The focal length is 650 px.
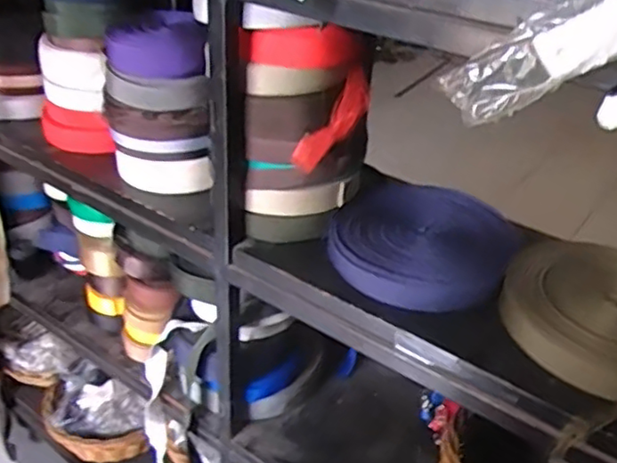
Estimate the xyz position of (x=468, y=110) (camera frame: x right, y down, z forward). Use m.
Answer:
(0.089, -0.067, 0.360)

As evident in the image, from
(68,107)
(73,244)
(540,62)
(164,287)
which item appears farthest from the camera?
(73,244)

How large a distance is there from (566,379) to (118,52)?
0.489 meters

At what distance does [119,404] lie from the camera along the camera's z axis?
0.963 meters

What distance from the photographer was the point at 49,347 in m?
1.021

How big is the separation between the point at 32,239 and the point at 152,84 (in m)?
0.427

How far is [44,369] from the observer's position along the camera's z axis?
3.383ft

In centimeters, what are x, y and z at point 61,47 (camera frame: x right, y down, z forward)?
(-27.2, -20.3, 71.5)

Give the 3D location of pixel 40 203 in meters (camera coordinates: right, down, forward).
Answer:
(-0.388, -0.041, 0.938)

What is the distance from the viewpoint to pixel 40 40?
0.742 m

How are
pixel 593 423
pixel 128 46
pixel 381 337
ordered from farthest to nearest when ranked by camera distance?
pixel 128 46, pixel 381 337, pixel 593 423

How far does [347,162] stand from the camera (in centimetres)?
60.1

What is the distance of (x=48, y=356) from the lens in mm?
1027

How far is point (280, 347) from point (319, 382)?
0.327 ft

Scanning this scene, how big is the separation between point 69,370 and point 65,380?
0.024m

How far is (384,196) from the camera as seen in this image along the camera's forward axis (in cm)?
63.8

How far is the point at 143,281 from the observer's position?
80.9cm

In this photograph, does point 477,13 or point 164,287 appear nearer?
point 477,13

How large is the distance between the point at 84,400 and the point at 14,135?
1.289 ft

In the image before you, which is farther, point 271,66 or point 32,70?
point 32,70

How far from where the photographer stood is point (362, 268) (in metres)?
0.553

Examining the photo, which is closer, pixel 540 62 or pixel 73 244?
pixel 540 62

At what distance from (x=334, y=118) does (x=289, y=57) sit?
2.53 inches
